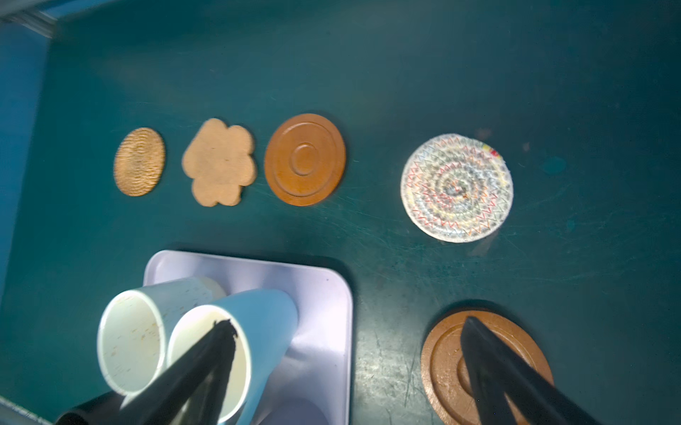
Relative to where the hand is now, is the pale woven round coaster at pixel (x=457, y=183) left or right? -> Right
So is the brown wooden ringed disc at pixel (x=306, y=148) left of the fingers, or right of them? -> Left
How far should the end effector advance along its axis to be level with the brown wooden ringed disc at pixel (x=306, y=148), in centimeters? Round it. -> 24 centimeters
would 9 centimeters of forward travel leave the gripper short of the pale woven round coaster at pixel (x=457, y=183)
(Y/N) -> Y
